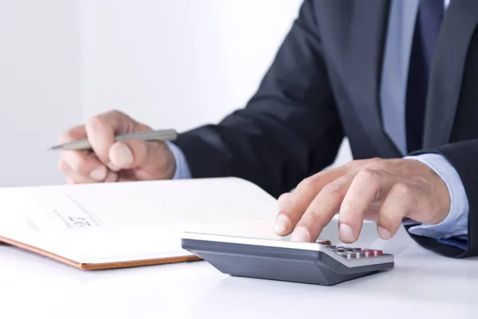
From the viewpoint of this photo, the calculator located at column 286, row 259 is 0.72 metres away.
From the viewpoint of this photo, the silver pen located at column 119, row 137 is 1.11 metres away.
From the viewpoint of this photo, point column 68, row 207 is 0.86 metres away.
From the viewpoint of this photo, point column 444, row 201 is 0.84 metres away.
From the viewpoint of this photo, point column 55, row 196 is 0.88 metres away.
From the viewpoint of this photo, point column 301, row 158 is 1.34 metres away.
